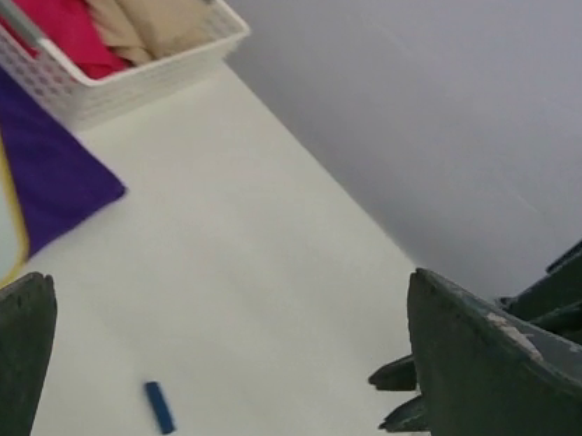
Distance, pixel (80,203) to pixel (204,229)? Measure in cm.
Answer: around 13.7 cm
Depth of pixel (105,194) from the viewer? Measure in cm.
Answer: around 54.5 cm
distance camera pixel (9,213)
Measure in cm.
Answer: around 41.1 cm
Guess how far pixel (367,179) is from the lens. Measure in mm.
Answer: around 869 mm
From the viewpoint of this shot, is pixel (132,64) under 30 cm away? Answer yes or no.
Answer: no
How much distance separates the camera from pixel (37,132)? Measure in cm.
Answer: around 54.2 cm
